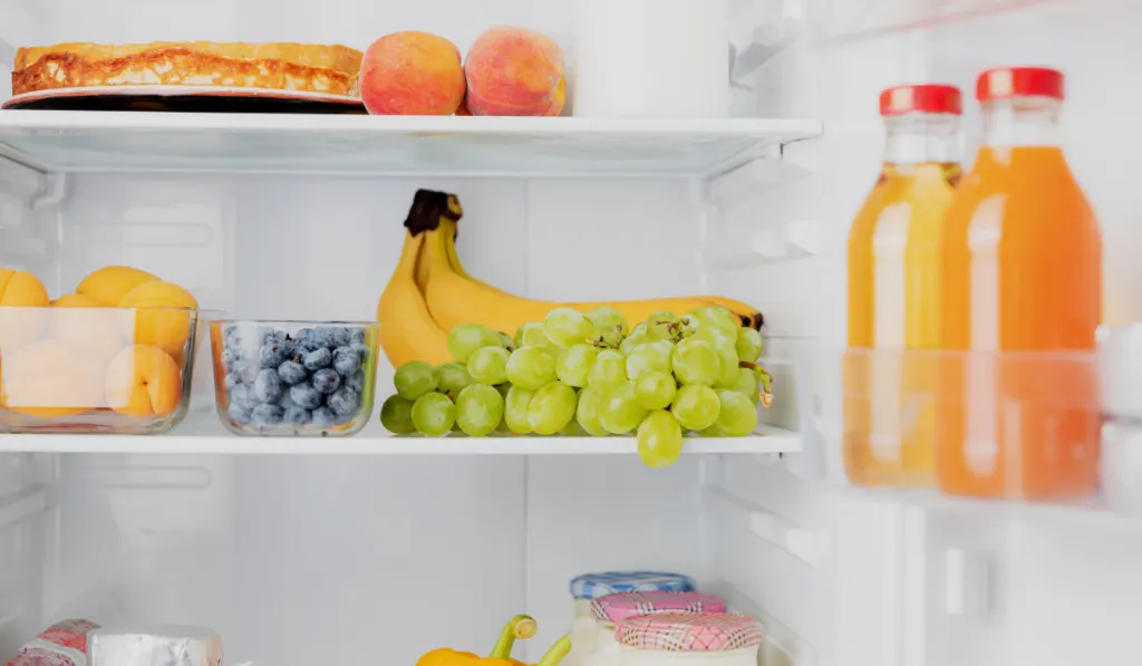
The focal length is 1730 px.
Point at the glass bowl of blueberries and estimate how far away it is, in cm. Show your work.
Location: (293, 376)
Edge pixels: (214, 374), (375, 378)
Apparent size = sqrt((375 - 214)**2 + (378 - 374)**2) = 161 px
Real size ~ 8.6 cm
Distance = focal length * real size / apparent size = 1730 * 8.6 / 161 = 92.4 cm
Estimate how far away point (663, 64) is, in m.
0.958
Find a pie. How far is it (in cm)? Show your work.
Location: (190, 65)
Edge pixels: (18, 65), (358, 65)
Apparent size = 358 - 18 = 340 px
Real size ~ 18.5 cm
Distance = focal length * real size / apparent size = 1730 * 18.5 / 340 = 94.1 cm
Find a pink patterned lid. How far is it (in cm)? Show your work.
Location: (690, 631)
Edge pixels: (616, 631), (761, 631)
Apparent size = 761 - 616 = 145 px
Real size ~ 7.8 cm
Distance = focal length * real size / apparent size = 1730 * 7.8 / 145 = 93.1 cm
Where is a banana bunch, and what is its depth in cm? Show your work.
Location: (470, 299)
Edge pixels: (387, 286), (761, 317)
Apparent size = sqrt((761 - 387)**2 + (317 - 286)**2) = 375 px
Real size ~ 23.5 cm
Distance = focal length * real size / apparent size = 1730 * 23.5 / 375 = 108.4 cm
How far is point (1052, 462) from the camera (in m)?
0.577
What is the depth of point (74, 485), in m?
1.118
